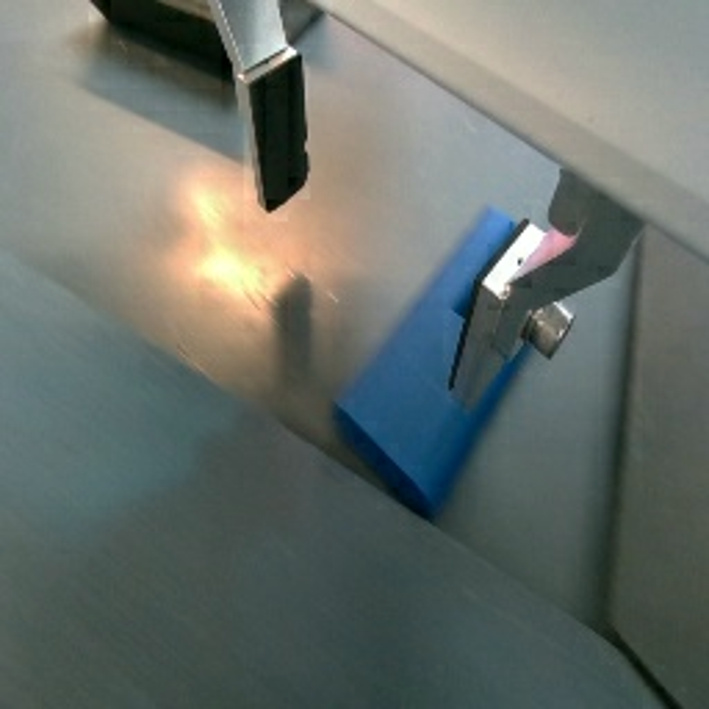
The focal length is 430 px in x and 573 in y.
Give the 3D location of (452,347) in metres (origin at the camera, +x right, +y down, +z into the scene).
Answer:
(0.037, -0.002, 0.149)

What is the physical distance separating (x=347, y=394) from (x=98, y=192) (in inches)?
5.78

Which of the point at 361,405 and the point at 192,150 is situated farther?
the point at 192,150

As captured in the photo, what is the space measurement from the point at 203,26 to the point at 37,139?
0.310 ft

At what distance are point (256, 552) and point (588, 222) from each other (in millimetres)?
99

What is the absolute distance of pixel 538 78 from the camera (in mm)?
62

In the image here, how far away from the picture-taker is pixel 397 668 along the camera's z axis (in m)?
0.105

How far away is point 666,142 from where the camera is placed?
54mm

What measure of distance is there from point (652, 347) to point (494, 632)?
0.102m

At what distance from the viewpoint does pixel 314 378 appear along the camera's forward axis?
0.520 ft

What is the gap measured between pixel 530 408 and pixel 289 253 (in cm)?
10.7

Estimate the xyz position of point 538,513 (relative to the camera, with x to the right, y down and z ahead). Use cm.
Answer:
(6.2, 3.9, 13.8)

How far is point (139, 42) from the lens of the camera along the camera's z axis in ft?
0.860

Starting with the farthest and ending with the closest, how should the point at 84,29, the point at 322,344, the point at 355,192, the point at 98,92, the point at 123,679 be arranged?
the point at 84,29, the point at 98,92, the point at 355,192, the point at 322,344, the point at 123,679

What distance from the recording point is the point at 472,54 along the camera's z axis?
0.223 feet

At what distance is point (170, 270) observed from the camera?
0.589ft

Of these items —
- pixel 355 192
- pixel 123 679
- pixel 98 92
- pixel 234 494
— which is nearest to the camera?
pixel 123 679

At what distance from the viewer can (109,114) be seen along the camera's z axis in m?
0.228

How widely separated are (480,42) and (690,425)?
116mm

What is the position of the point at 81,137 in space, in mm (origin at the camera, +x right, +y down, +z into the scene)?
(-135, -83, 218)

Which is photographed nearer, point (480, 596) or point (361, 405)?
point (480, 596)

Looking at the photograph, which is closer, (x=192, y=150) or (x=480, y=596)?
(x=480, y=596)

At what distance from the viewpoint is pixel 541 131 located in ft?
0.210
